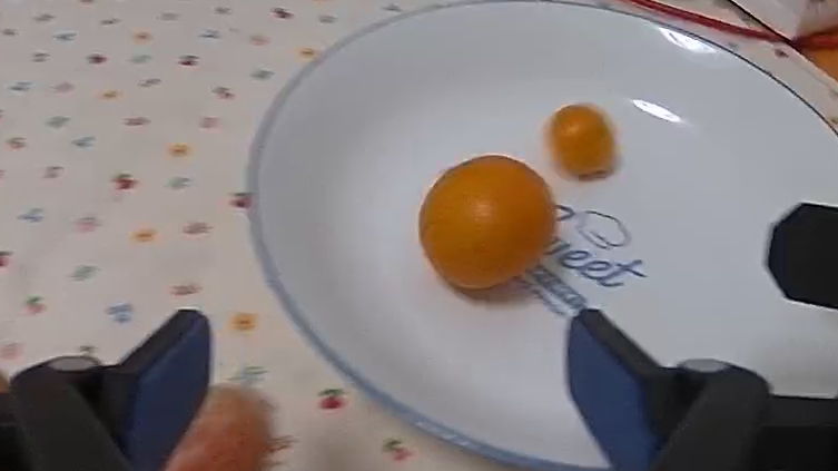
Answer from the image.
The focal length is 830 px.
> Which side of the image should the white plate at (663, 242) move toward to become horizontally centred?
left
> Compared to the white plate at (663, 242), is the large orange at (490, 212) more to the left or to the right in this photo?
left
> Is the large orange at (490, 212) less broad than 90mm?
yes
